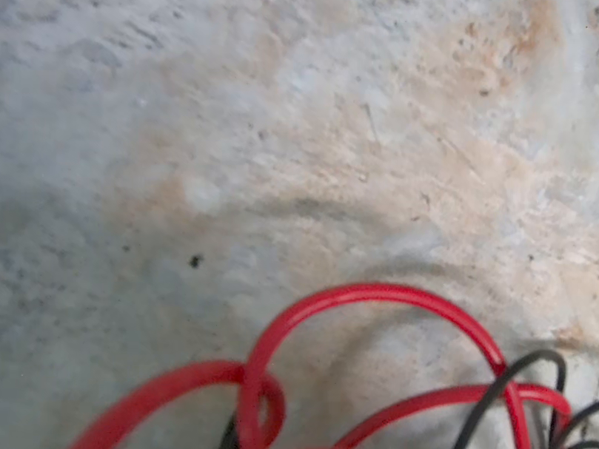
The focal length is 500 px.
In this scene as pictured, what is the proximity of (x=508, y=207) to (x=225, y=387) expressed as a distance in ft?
0.204

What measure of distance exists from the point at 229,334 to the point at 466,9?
0.073 metres

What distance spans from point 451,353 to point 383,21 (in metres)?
0.061

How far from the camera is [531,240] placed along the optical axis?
9.6 cm

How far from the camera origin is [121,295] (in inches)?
3.61

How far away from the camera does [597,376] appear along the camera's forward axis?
0.095 metres

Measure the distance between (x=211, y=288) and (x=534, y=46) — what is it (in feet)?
0.254

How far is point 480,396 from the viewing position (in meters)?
0.091

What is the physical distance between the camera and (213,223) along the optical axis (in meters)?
0.093

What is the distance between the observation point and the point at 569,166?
9.8 cm

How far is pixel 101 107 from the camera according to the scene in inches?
3.69

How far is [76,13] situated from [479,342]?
0.272ft

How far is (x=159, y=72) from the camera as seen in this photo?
9.5 centimetres

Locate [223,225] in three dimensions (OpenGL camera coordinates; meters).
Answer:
(-0.012, -0.001, -0.093)

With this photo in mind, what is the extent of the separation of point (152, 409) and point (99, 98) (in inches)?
1.83

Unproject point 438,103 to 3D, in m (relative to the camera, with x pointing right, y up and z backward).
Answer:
(0.027, 0.022, -0.097)

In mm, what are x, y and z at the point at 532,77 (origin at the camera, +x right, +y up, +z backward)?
(48, 29, -99)

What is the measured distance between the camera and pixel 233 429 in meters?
0.089
